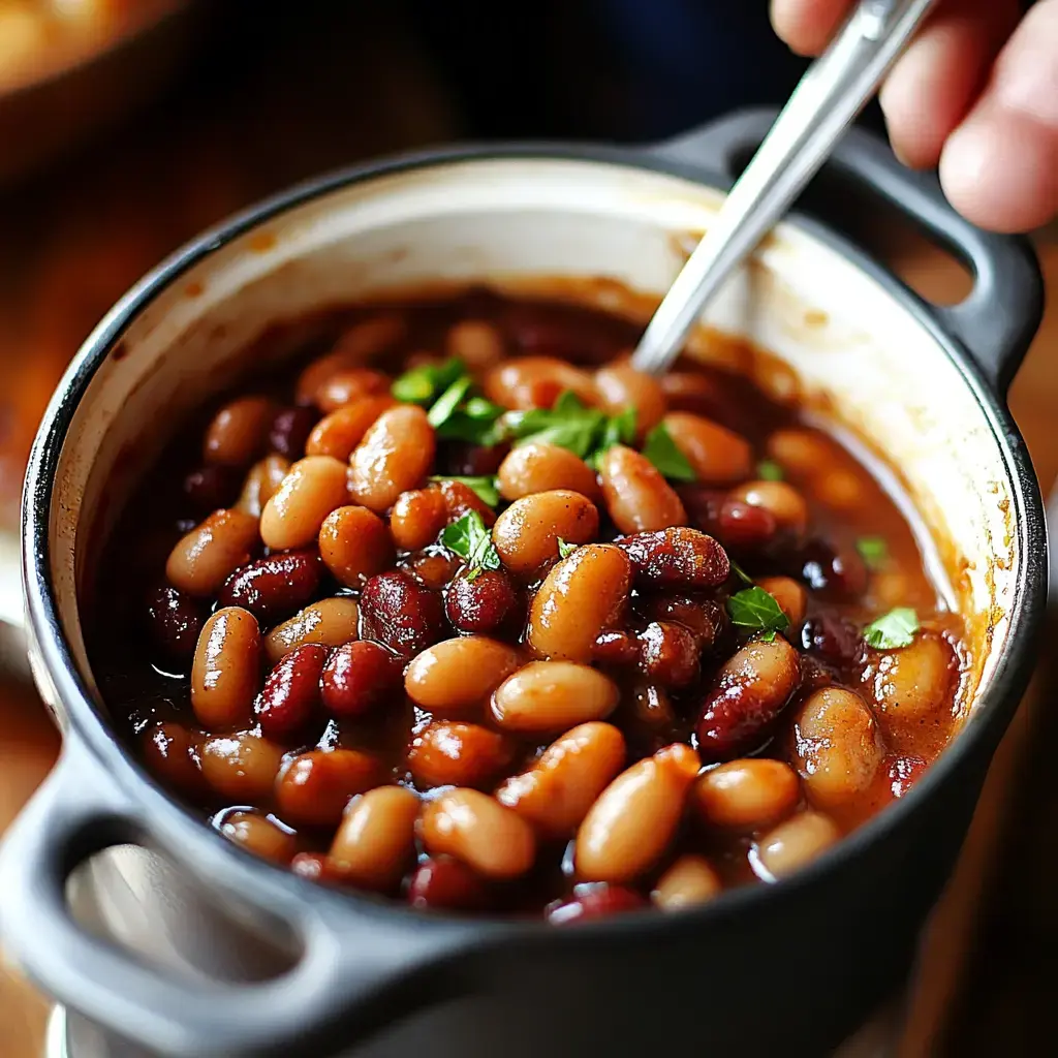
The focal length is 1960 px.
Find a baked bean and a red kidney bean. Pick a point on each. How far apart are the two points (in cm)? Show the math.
Baked bean: at (634, 817), depth ~ 24.1 cm
Red kidney bean: at (676, 559), depth ~ 26.2 cm
Difference in the image plane ~ 3.2 cm
Depth difference = 26.2 - 24.1 = 2.1 cm
Straight-line distance = sqrt(difference in the image plane**2 + depth difference**2) = sqrt(3.2**2 + 2.1**2) = 3.8 cm
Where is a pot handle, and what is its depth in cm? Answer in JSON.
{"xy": [926, 208], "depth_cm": 28.6}
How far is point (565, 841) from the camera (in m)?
0.25
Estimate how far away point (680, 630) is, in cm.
25.8
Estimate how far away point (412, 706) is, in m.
0.26
